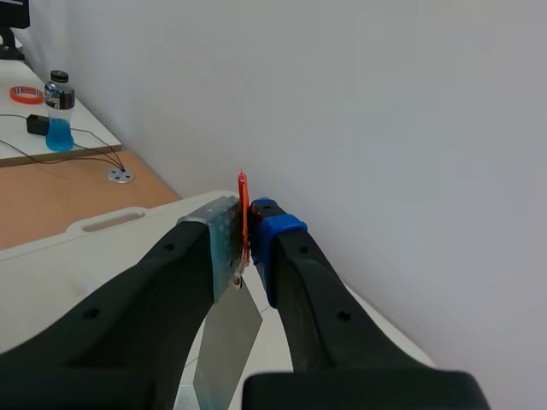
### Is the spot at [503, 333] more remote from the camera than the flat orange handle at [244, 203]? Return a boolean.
True

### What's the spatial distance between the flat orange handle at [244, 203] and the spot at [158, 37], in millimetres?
approx 913 millimetres

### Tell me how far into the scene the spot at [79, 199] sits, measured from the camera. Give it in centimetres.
Looks like 86.3 centimetres.

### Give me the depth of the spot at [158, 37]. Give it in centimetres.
87.2 centimetres from the camera.

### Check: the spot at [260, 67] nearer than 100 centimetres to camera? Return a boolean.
True

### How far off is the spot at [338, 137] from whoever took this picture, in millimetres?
I'd say 647 millimetres.

